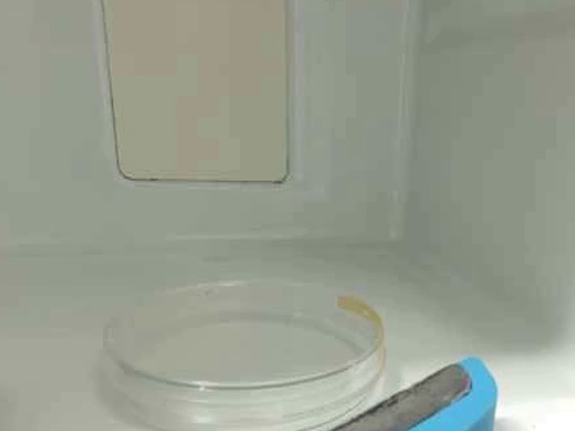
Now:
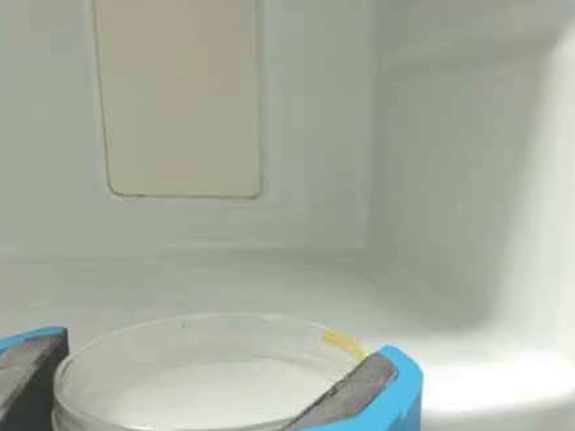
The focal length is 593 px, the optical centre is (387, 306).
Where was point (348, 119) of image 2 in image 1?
[385, 95]
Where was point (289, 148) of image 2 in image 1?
[319, 127]
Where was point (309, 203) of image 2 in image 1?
[339, 190]
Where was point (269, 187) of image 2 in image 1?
[296, 172]
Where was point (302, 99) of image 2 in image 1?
[334, 72]
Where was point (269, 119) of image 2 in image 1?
[297, 94]
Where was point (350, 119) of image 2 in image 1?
[387, 95]
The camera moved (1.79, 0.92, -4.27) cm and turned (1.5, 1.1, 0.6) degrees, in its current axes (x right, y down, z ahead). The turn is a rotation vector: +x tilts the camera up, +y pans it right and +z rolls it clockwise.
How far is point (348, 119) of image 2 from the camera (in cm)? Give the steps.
Same point in image 1: (385, 95)
Lens distortion: small
Corrected for the turn = (385, 95) rotated by (-1.5, -1.1, -0.6) degrees = (372, 112)
Parallax in x = 372 - 348 = 24 px
Pixels from centre = 372 - 387 = -15 px
Depth = (focal length × move right - pixels from centre × move ahead) / parallax = (593 × 1.79 - (-15) × (-4.27)) / 24 = (1061.47 - 64.05) / 24 = 997.42 / 24 = 41.6 cm
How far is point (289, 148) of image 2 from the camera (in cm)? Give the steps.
Same point in image 1: (319, 127)
Lens distortion: small
Corrected for the turn = (319, 127) rotated by (-1.5, -1.1, -0.6) degrees = (306, 144)
Parallax in x = 306 - 289 = 17 px
Pixels from centre = 306 - 387 = -81 px
Depth = (focal length × move right - pixels from centre × move ahead) / parallax = (593 × 1.79 - (-81) × (-4.27)) / 17 = (1061.47 - 345.87) / 17 = 715.6 / 17 = 42.1 cm
